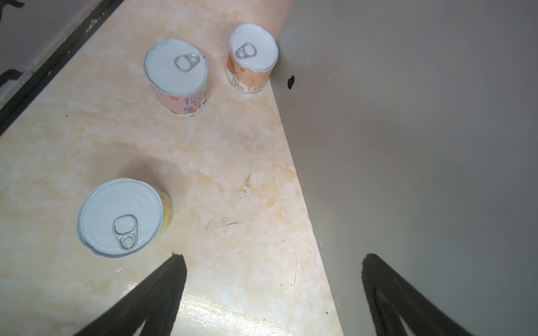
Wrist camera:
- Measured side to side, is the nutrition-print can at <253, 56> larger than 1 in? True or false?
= True.
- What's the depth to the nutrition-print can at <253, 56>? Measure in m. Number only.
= 0.280
